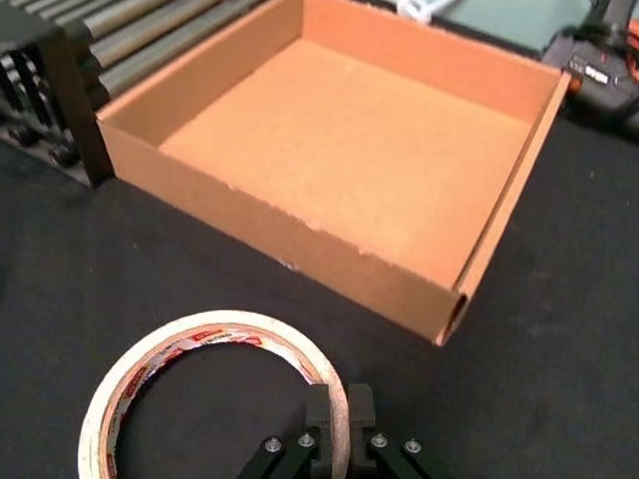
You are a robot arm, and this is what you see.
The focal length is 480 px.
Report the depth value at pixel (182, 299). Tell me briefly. The camera is 22.0 cm from pixel (182, 299).
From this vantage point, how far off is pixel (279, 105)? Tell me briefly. The depth is 31.9 cm.
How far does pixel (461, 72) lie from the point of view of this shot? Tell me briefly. 33.1 cm, roughly.
